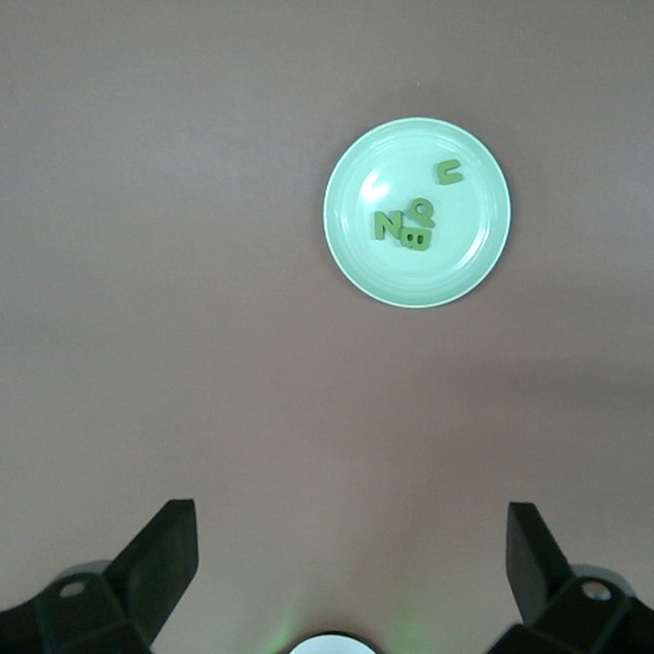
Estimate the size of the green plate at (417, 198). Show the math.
Actual span ≈ 20.0 cm
Edges: (417, 117), (417, 307)
Apparent span = 307 - 117 = 190 px
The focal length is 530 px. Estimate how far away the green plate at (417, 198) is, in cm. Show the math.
Distance from the camera = focal length · actual span / apparent span = 530 · 20.0 / 190 = 55.8 cm
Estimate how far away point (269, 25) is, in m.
0.56
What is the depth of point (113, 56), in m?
0.57
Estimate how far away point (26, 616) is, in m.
0.10
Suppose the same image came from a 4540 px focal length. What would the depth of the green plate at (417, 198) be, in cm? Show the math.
Distance from the camera = focal length · actual span / apparent span = 4540 · 20.0 / 190 = 477.9 cm
